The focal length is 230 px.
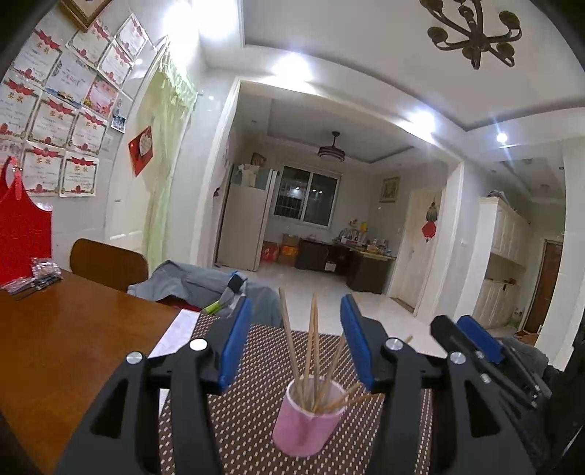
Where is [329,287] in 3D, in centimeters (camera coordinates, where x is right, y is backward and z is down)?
(55.6, -353.6, 69.8)

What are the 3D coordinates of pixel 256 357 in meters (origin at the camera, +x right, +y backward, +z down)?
(-0.082, -0.439, 0.246)

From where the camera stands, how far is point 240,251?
3564 mm

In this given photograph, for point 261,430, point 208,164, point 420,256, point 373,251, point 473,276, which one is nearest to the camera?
point 261,430

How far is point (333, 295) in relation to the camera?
10.559 feet

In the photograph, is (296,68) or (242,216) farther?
(242,216)

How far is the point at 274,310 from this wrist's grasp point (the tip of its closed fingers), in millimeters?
574

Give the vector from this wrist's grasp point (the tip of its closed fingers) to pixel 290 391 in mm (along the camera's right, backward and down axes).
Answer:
(-4, -106, 149)

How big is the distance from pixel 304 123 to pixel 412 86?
1.96m

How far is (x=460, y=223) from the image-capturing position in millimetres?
2352

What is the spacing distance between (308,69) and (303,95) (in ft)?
1.11

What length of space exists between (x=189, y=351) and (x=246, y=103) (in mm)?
3312

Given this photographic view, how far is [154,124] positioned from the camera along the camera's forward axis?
1.34m

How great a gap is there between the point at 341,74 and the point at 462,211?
223.5cm

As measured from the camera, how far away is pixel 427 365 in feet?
0.20

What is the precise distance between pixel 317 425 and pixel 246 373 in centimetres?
22.5

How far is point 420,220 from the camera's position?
3.22m

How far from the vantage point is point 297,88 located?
1917mm

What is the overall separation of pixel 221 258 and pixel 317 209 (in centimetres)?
221.7

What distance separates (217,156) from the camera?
2.03 m

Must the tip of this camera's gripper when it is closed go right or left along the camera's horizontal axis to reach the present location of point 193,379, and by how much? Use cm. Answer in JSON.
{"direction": "left", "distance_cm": 3.1}

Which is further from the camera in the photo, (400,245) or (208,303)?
(400,245)

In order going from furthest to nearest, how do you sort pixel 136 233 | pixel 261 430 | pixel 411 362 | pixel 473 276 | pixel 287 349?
pixel 473 276 > pixel 136 233 > pixel 287 349 > pixel 261 430 > pixel 411 362

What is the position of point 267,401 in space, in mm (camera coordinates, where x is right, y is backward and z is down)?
(-46, -315, 268)

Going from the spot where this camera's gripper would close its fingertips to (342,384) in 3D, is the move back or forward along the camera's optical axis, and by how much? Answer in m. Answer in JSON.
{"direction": "forward", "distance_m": 0.259}

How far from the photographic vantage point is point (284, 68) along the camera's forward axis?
5.640 ft

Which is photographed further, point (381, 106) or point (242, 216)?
point (242, 216)
